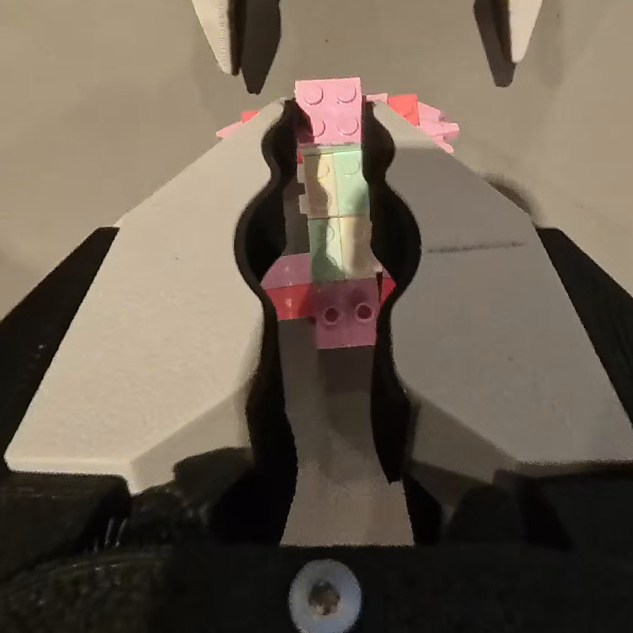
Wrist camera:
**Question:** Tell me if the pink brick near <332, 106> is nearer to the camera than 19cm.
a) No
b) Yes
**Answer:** b

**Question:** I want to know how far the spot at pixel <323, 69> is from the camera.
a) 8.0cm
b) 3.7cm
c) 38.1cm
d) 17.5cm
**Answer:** d

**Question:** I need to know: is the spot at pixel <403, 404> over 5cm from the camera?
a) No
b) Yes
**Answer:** b

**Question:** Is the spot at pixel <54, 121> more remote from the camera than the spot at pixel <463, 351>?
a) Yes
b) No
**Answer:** a

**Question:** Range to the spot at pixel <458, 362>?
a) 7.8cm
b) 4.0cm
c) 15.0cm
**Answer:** a

